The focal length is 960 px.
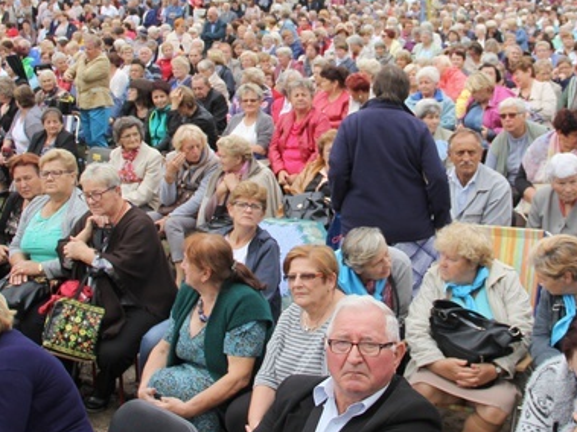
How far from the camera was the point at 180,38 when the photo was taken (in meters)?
14.8

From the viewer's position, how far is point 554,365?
10.7 feet

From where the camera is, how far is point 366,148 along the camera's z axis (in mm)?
5183

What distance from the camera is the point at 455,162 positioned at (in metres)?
5.40

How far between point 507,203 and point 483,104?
268cm

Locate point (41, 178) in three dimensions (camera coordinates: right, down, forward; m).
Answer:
(-1.48, -0.23, 5.84)

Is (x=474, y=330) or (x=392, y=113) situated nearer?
(x=474, y=330)

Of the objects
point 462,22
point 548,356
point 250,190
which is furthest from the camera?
point 462,22

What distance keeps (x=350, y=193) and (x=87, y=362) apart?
1768mm

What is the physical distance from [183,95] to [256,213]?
336 centimetres

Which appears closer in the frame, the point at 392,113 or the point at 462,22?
the point at 392,113

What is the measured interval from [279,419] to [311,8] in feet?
71.4

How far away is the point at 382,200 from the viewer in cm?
519

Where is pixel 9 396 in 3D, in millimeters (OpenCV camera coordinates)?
(-1041, 673, 3686)

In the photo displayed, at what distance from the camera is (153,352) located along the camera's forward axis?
4.63 m

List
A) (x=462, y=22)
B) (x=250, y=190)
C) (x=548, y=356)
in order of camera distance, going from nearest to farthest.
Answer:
(x=548, y=356) < (x=250, y=190) < (x=462, y=22)

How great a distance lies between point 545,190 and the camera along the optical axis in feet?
16.7

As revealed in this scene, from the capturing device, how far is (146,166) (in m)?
6.95

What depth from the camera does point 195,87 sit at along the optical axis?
9.01 metres

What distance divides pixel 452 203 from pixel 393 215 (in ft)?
1.65

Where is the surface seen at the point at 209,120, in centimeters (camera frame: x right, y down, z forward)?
(-67, -81, 822)

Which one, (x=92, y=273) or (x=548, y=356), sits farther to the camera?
(x=92, y=273)

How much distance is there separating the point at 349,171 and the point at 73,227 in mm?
1587
